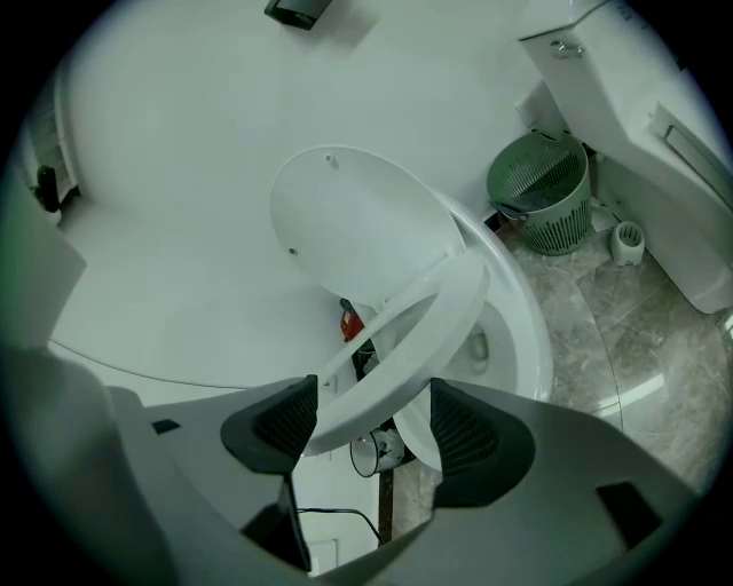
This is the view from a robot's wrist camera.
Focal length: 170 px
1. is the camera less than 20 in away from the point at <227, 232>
No
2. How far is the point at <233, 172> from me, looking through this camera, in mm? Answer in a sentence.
The point at <233, 172> appears at a camera distance of 487 mm.
